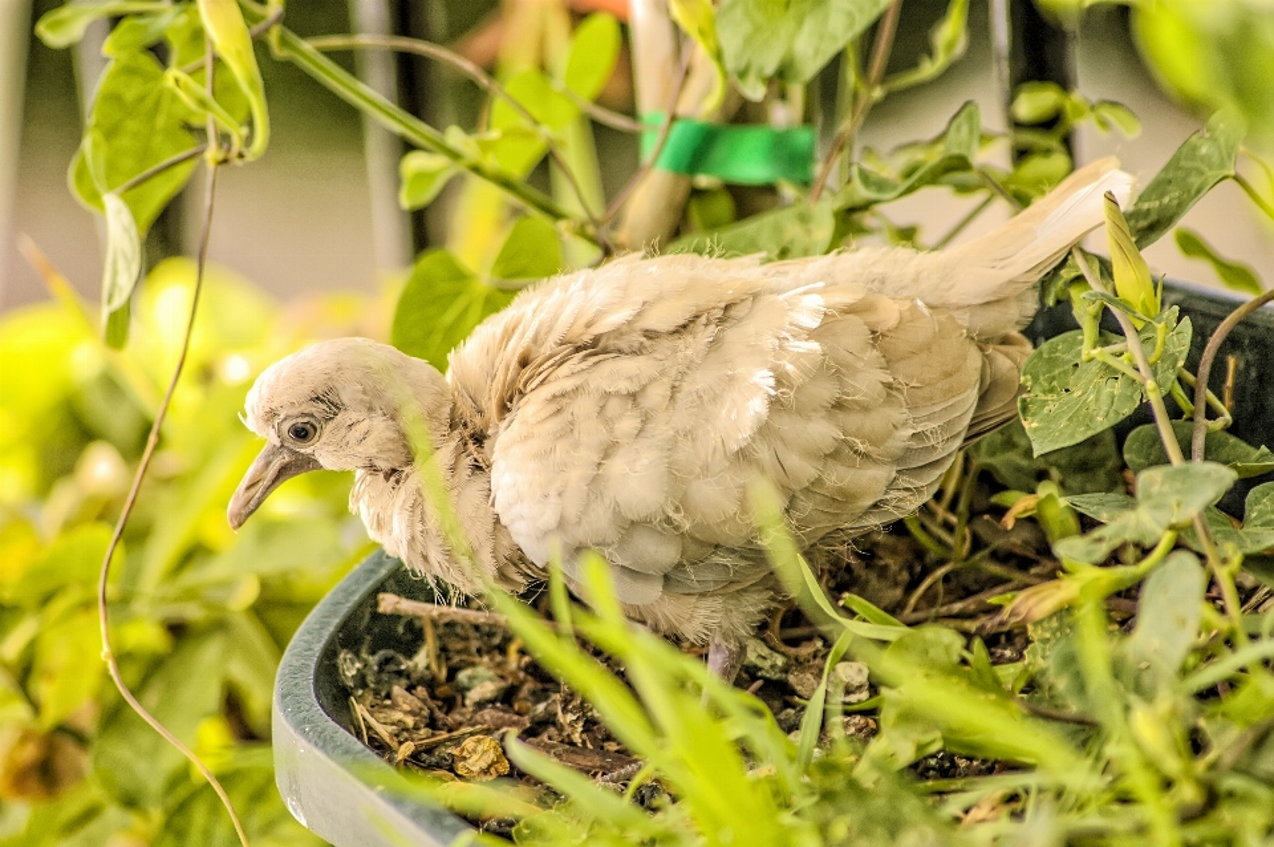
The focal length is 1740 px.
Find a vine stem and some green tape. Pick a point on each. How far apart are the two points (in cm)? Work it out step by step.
Vine stem: pixel (1171, 450), depth ≈ 35.8 cm
Green tape: pixel (733, 150), depth ≈ 52.3 cm
Gap in the image plane ≈ 11.9 cm
Depth gap = 52.3 - 35.8 = 16.5 cm
Total distance = √(gap in the image plane² + depth gap²) = √(11.9² + 16.5²) = 20.3 cm
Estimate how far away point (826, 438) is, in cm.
41.5
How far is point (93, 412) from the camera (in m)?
0.668
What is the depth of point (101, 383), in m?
0.664
